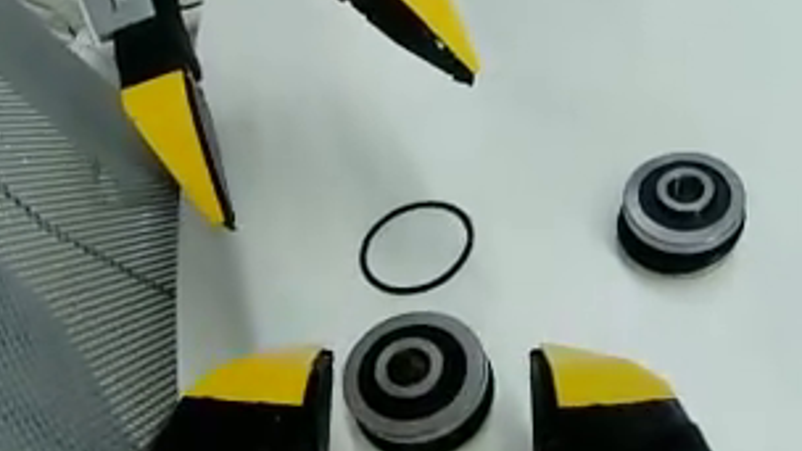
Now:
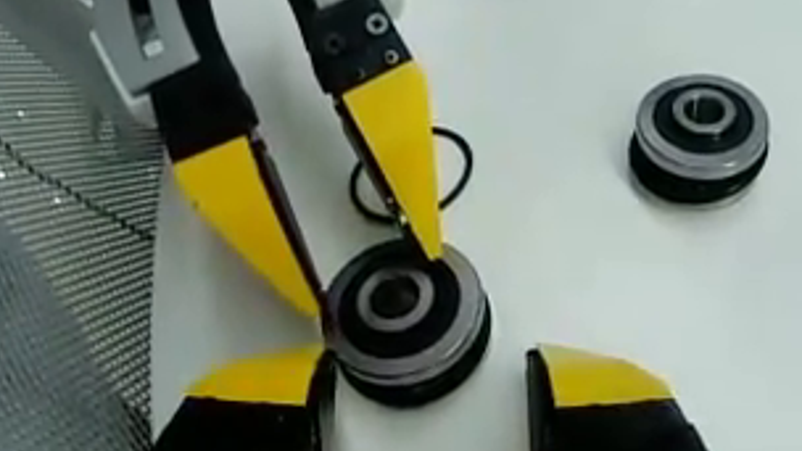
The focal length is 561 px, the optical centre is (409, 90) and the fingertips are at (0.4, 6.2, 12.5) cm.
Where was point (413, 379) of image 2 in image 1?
[425, 438]
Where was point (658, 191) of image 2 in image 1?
[644, 262]
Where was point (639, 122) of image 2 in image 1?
[626, 199]
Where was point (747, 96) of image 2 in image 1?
[726, 171]
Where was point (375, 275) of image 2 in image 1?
[390, 346]
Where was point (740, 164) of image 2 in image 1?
[719, 238]
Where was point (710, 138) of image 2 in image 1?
[691, 215]
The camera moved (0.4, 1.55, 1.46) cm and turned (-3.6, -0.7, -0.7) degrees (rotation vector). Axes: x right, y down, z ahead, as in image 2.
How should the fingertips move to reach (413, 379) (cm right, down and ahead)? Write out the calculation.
Match in image 1: (425, 438)
Lens distortion: too large to triangulate
Depth by eye: about 11.4 cm
Right of the camera: about 0.1 cm
Down from the camera: about 6.5 cm
From the fingertips = (right, down, depth) - fingertips = (0.1, 6.5, 11.4) - (0.4, 6.2, 12.5) = (-0.3, 0.3, -1.1) cm
Between the fingers? yes
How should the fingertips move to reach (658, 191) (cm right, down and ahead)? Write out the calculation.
Match in image 1: (644, 262)
Lens distortion: too large to triangulate
Depth by eye: about 14.9 cm
Right of the camera: about 7.2 cm
Down from the camera: about 2.9 cm
From the fingertips = (right, down, depth) - fingertips = (7.2, 2.9, 14.9) - (0.4, 6.2, 12.5) = (6.8, -3.3, 2.4) cm
Between the fingers? no
